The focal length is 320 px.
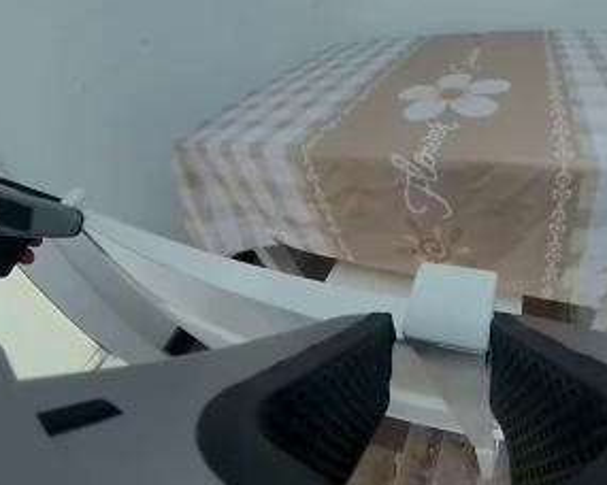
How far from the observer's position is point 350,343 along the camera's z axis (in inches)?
3.84

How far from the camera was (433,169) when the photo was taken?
313mm

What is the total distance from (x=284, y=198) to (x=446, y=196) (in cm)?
26.2

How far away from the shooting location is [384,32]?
809 millimetres

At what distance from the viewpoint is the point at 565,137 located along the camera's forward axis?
24.1 cm

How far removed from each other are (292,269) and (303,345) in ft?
2.521

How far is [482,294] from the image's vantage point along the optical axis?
101 mm

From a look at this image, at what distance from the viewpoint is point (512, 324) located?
0.300ft

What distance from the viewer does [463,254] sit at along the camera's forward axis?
1.254 ft

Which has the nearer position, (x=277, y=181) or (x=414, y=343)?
(x=414, y=343)

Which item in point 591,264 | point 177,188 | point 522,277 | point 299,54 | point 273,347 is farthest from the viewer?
point 299,54

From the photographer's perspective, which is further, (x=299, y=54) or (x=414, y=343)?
(x=299, y=54)

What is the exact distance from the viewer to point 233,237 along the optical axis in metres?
0.677

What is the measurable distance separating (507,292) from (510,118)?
24.5 cm

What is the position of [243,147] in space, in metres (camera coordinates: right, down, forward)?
(-0.093, -0.136, 0.491)

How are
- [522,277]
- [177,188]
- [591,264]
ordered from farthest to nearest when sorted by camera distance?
1. [177,188]
2. [522,277]
3. [591,264]

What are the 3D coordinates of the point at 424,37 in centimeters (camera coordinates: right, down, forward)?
(28.0, -52.8, 67.8)

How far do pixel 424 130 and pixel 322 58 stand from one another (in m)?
0.556

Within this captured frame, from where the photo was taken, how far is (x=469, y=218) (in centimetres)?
33.2

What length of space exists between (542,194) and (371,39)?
0.830 meters

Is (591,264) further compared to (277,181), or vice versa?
(277,181)

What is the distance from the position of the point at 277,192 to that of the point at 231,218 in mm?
183

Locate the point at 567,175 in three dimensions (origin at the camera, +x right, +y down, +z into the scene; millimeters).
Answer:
(238, -52, 223)
